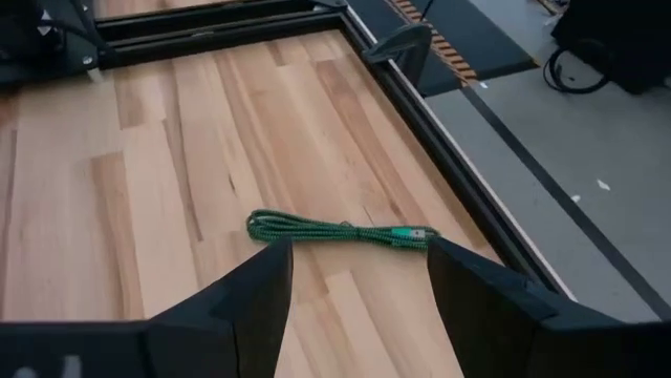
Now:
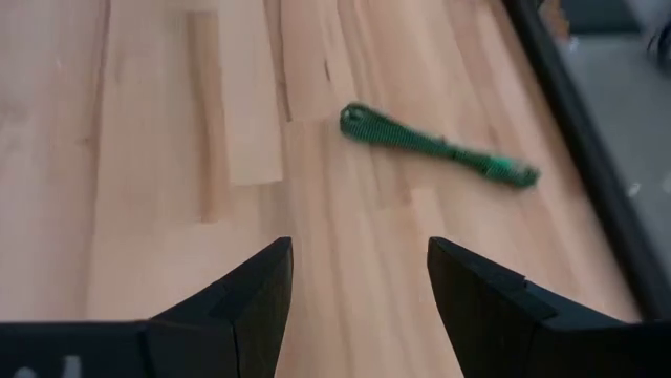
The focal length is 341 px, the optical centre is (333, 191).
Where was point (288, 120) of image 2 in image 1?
[199, 239]
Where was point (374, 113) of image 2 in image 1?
[279, 215]
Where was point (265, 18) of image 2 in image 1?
[169, 148]
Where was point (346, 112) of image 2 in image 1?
[252, 221]
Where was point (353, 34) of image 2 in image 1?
[252, 145]
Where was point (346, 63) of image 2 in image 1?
[249, 173]
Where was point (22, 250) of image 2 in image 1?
out of view
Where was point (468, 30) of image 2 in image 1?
[354, 119]
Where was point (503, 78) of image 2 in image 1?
[393, 153]
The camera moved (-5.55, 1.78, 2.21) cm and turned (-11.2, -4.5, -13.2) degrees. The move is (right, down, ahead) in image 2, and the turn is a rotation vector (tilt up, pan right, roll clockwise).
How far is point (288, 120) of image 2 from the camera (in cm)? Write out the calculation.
Match in image 1: (199, 239)
Lens distortion: small
Corrected for the turn = (199, 239) rotated by (11.2, 4.5, 13.2) degrees = (229, 144)
Disparity in x = 229 - 288 = -59 px
Pixels from centre = 229 - 333 = -104 px
Depth = (focal length · move right - pixels from centre · move ahead) / disparity = (341 · (-5.55) - (-104) · 2.21) / (-59) = (-1892.55 - (-229.84)) / (-59) = -1662.71 / (-59) = 28.2 cm
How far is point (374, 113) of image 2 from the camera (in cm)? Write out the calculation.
Match in image 1: (279, 215)
Lens distortion: small
Corrected for the turn = (279, 215) rotated by (11.2, 4.5, 13.2) degrees = (309, 139)
Disparity in x = 309 - 374 = -65 px
Pixels from centre = 309 - 333 = -24 px
Depth = (focal length · move right - pixels from centre · move ahead) / disparity = (341 · (-5.55) - (-24) · 2.21) / (-65) = (-1892.55 - (-53.04)) / (-65) = -1839.51 / (-65) = 28.3 cm
